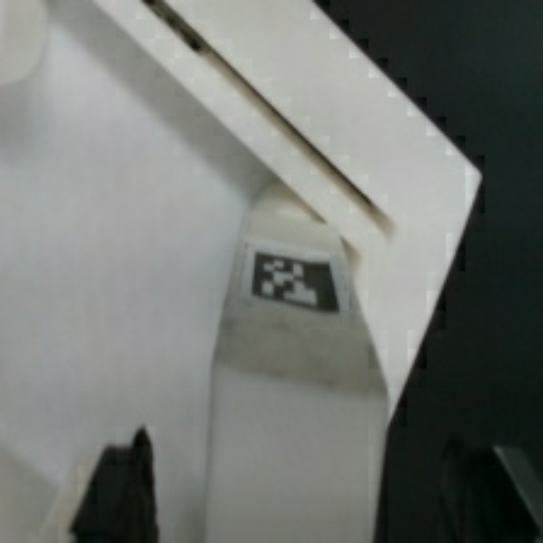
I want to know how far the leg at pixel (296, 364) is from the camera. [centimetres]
6.6 centimetres.
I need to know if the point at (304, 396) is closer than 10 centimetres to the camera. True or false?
True.
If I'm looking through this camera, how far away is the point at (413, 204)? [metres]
0.121 metres.
